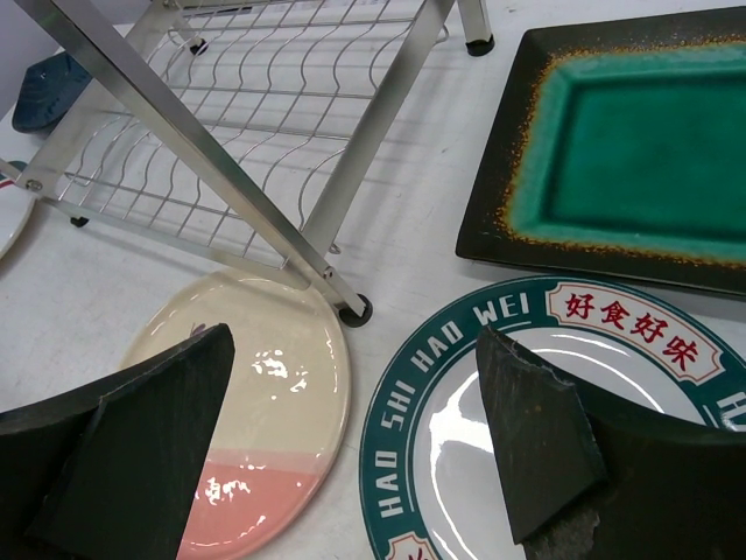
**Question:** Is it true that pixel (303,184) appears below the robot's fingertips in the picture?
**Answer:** No

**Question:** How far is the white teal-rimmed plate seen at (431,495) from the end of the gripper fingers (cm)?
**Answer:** Roughly 14 centimeters

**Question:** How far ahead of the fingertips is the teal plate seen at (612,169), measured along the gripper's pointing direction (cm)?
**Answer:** Roughly 16 centimeters

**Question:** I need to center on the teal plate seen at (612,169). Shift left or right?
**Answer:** Right

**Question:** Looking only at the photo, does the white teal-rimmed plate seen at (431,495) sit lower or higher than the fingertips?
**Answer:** Lower

